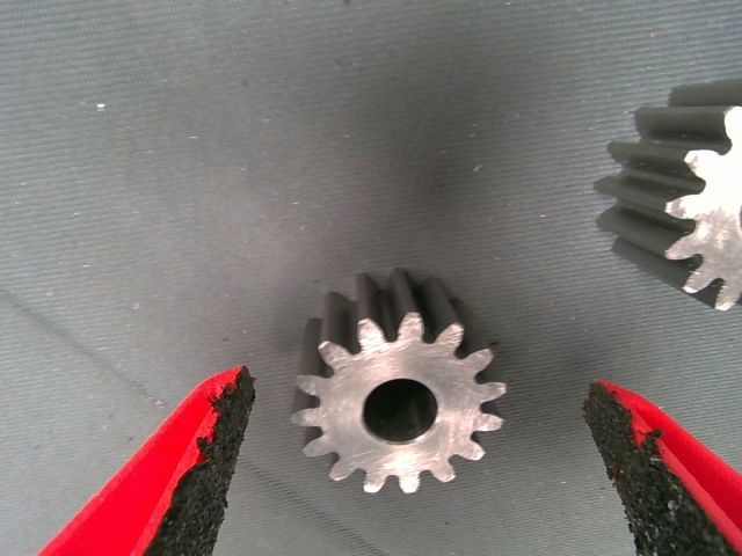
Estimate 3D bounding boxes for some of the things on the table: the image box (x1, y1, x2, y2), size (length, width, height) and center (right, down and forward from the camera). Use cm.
- metal gear: [292, 270, 505, 493]; [3.9, 3.8, 2.5]; [0.4, 2.1, 9.8] cm

